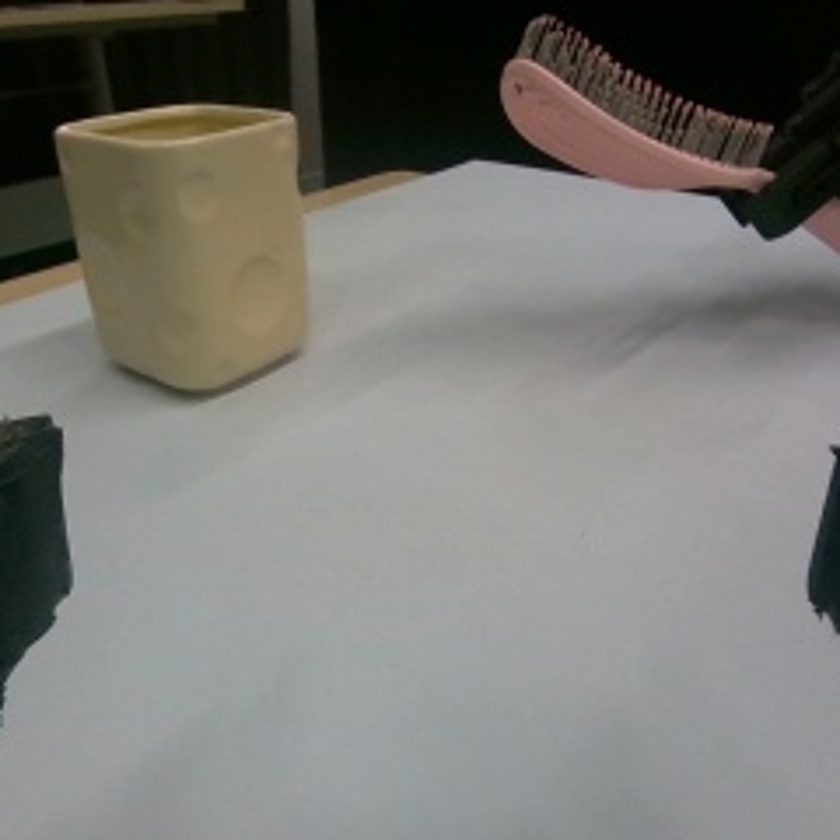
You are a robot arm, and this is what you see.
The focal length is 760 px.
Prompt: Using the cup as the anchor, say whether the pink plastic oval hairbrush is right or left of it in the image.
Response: right

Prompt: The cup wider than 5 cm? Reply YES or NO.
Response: YES

